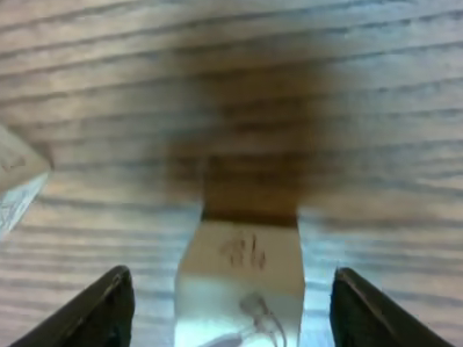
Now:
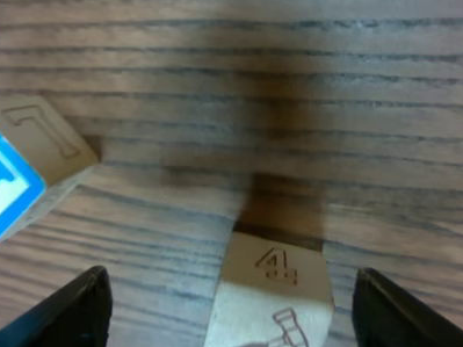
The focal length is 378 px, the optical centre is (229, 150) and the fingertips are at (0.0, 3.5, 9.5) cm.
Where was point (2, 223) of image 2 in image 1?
out of view
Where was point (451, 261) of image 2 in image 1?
[438, 219]
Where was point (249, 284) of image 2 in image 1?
[212, 275]
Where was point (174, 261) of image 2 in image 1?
[150, 260]
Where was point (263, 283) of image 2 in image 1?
[227, 272]
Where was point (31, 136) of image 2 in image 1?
out of view
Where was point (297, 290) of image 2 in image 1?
[264, 275]
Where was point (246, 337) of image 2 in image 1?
[216, 329]
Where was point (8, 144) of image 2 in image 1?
out of view
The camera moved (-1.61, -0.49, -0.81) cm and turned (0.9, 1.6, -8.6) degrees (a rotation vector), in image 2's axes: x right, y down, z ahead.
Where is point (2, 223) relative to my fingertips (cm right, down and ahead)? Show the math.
Same point in image 1: out of view, so can't triangulate
Estimated depth: about 9.9 cm
Right of the camera = (x - centre x) * depth / focal length = (2 - 229) * 9.9 / 378 = -5.9 cm
Down from the camera = (y - centre y) * depth / focal length = (223 - 150) * 9.9 / 378 = 1.9 cm
Offset = (right, down, depth) - fingertips = (-5.9, 1.9, 9.9) - (0.0, 3.5, 9.5) = (-5.9, -1.6, 0.4) cm
Is that point where the fingertips would close? no
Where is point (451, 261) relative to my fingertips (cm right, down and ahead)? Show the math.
Same point in image 1: (438, 219)
Lens distortion: small
With the camera's turn undone = (438, 219) rotated by (-0.9, -1.6, 8.6) degrees = (412, 253)
Parallax in x = 412 - 451 = -39 px
Pixels from centre = 412 - 229 = 183 px
Depth = (focal length * move right - pixels from centre * move ahead) / parallax = (378 * (-1.61) - 183 * (-0.81)) / (-39) = (-608.58 - (-148.23)) / (-39) = -460.35 / (-39) = 11.8 cm
Right of the camera = (x - centre x) * depth / focal length = (451 - 229) * 11.8 / 378 = 6.9 cm
Down from the camera = (y - centre y) * depth / focal length = (261 - 150) * 11.8 / 378 = 3.5 cm
Offset = (right, down, depth) - fingertips = (6.9, 3.5, 11.8) - (0.0, 3.5, 9.5) = (6.9, 0.0, 2.3) cm
Is that point where the fingertips would close? no
